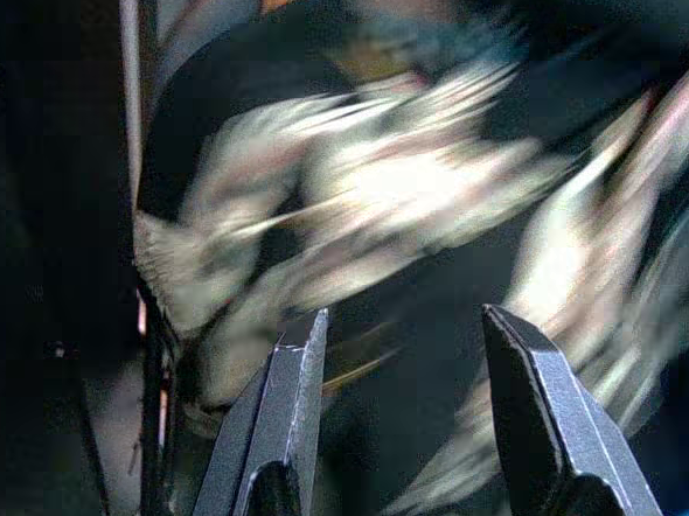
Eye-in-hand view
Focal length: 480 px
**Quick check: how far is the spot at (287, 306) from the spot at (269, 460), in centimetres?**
12.8

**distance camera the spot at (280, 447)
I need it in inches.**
2.7

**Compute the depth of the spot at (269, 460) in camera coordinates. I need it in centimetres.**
6.7

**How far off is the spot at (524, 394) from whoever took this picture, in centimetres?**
8.1

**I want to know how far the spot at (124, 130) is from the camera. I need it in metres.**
0.327

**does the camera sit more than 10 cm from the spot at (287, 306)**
yes

